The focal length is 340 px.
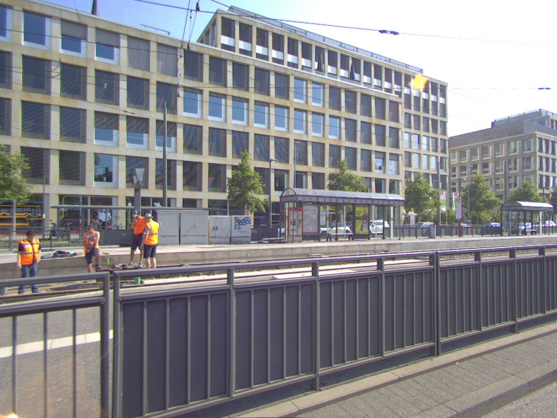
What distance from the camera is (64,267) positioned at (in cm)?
1082

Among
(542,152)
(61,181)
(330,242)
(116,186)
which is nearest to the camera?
(330,242)

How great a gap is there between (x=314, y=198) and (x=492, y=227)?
2018 centimetres

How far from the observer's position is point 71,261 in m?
10.9

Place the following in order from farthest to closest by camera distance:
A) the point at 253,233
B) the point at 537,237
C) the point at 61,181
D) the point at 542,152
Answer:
the point at 542,152
the point at 61,181
the point at 537,237
the point at 253,233

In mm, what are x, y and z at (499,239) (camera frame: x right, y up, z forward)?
(15245, -2049, 23926)

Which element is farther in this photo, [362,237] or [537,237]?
[537,237]

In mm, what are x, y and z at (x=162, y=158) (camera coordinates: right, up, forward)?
(-9911, 4174, 29227)

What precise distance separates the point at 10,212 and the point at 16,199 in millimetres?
5804

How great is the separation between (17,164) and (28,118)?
310 inches

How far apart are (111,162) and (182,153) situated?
6.66 meters

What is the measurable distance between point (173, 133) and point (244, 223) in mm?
20299

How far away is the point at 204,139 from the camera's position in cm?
3621

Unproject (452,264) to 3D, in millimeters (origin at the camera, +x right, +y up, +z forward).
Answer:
(4327, -1342, 8595)

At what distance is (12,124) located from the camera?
27980 millimetres

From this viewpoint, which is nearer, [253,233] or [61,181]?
[253,233]

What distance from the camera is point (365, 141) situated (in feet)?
157

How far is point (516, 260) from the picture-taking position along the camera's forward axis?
32.6ft

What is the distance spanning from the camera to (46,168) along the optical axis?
1154 inches

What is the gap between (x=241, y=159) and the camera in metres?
31.2

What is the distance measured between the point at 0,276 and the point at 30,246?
7.11 ft

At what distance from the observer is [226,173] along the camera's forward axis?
3745 cm

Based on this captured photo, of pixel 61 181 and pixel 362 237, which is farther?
pixel 61 181
